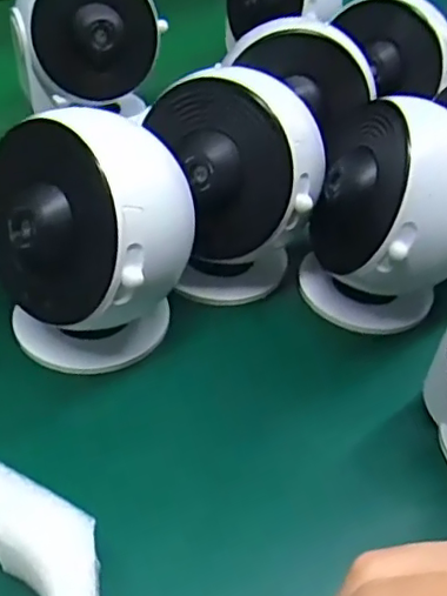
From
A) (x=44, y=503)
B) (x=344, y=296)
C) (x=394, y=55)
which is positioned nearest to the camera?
(x=44, y=503)

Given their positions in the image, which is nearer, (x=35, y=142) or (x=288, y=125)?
(x=35, y=142)

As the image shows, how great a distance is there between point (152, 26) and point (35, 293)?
29.1 cm

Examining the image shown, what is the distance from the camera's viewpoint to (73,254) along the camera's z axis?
0.315 meters

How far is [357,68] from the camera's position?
420mm

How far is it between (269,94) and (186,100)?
4.5 centimetres

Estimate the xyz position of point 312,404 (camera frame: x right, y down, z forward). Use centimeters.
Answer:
(4.8, 5.8, 35.8)

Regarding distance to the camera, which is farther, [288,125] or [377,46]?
[377,46]

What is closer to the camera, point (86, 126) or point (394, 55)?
point (86, 126)

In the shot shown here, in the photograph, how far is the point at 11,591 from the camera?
275 mm

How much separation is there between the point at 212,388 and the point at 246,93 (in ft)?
0.517

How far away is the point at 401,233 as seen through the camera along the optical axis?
332 millimetres

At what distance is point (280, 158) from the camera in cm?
35.1

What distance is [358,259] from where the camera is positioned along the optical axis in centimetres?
35.5

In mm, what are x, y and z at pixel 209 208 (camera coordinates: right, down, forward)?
(-7, -50, 375)

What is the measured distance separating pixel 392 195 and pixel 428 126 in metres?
0.065

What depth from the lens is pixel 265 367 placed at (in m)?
0.380

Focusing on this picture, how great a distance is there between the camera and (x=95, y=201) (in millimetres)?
302

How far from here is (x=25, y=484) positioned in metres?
0.269

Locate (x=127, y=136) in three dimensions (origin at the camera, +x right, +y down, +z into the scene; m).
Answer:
(-0.046, -0.077, 0.326)

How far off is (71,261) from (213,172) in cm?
9.4

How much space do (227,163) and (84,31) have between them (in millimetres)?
223

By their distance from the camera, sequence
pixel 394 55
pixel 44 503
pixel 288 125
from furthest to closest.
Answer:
pixel 394 55 → pixel 288 125 → pixel 44 503
